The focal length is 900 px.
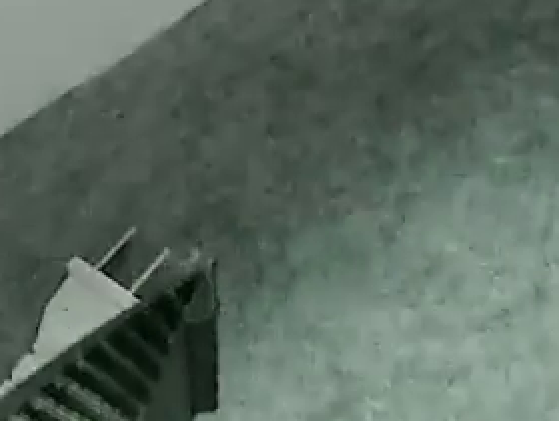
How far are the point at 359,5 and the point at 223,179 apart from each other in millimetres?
63

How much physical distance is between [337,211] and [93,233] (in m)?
0.066

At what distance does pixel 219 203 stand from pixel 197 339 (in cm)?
10.8

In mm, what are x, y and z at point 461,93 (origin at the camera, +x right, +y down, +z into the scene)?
(45, -29, 221)

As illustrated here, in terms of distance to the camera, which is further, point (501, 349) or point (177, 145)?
point (177, 145)

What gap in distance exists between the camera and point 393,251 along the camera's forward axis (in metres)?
0.205

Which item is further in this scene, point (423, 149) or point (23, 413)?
point (423, 149)

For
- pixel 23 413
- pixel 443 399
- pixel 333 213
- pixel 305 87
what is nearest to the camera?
pixel 23 413

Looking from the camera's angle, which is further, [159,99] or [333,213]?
[159,99]

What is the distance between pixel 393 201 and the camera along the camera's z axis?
211mm

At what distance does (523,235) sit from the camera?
19.7cm

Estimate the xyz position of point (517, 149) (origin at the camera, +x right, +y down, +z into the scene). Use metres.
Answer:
(0.055, -0.014, 0.208)

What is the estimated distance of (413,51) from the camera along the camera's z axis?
9.12 inches

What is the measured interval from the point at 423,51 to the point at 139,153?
0.080 m

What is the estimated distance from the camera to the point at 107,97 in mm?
259

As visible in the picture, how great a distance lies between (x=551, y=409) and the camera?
17.8 centimetres

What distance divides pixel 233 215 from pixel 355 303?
0.041m

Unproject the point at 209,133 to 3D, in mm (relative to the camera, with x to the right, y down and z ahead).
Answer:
(-19, -21, 240)

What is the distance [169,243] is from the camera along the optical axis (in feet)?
0.742

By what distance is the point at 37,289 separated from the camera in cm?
23.2

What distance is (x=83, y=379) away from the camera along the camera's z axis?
0.339ft

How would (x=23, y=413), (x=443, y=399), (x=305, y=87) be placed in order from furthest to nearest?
1. (x=305, y=87)
2. (x=443, y=399)
3. (x=23, y=413)

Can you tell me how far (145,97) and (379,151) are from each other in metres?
0.074
